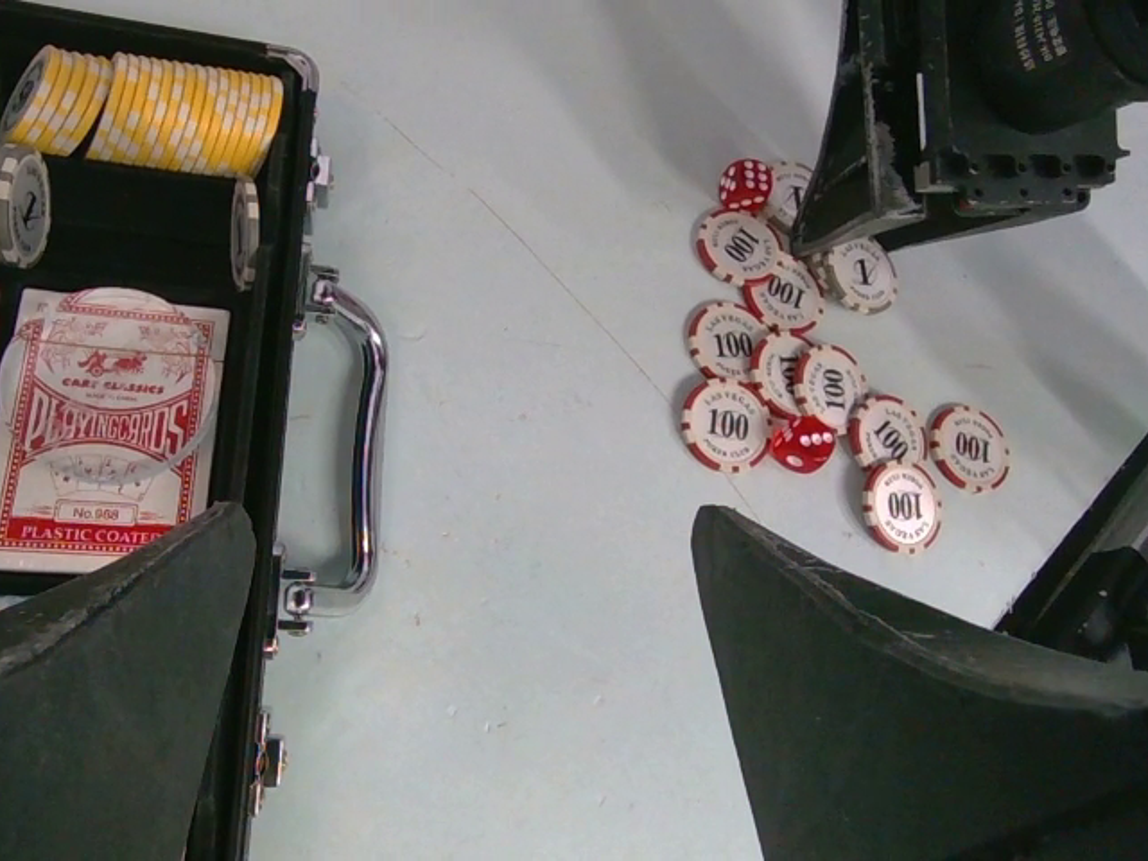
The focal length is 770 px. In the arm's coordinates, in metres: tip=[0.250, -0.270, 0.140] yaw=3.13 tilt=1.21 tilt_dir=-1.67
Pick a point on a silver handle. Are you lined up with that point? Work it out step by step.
Silver handle: pixel (316, 596)
Going straight down, the gripper lands at: (388, 598)
Offset right in the image ≈ -0.025 m
Offset up in the image ≈ -0.001 m
Image right, in the arm's axes = (cos(yaw), sin(yaw)) = (cos(3.13), sin(3.13)) = (-1.000, 0.012)
Image up, in the arm's axes = (-sin(yaw), cos(yaw)) = (-0.012, -1.000)
Move = offset right × image right + offset up × image up = -0.025 × (-1.000, 0.012) + (-0.001) × (-0.012, -1.000) = (0.025, 0.001) m
New position = tip + move = (0.250, -0.270) + (0.025, 0.001) = (0.275, -0.269) m
Distance to move = √(0.025² + 0.001²) = 0.025 m
Lined up (within 0.02 m)? 0.025 ≥ 0.02, so no
